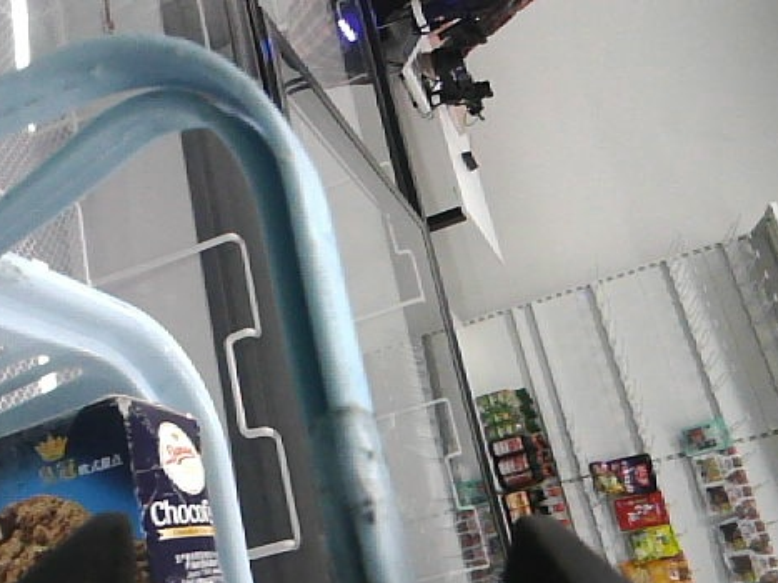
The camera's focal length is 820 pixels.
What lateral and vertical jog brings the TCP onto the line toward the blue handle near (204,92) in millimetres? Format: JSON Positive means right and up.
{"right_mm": -19, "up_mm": 64}
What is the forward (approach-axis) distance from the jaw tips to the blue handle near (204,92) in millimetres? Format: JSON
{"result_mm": 31}
